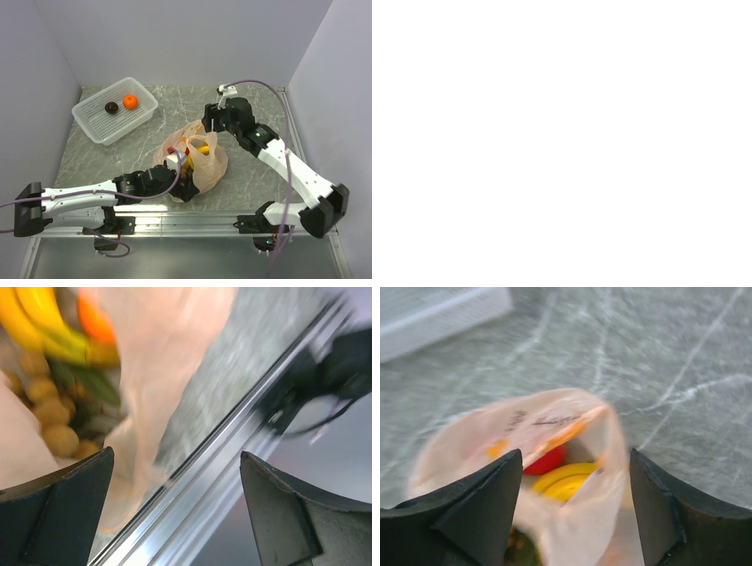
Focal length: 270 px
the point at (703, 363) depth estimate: 389mm
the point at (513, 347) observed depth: 466mm
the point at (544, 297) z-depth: 474mm
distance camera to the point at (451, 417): 465mm
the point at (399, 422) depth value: 486mm
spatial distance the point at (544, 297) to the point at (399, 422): 335mm
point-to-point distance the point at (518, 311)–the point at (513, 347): 71mm
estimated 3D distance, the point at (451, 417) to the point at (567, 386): 205mm
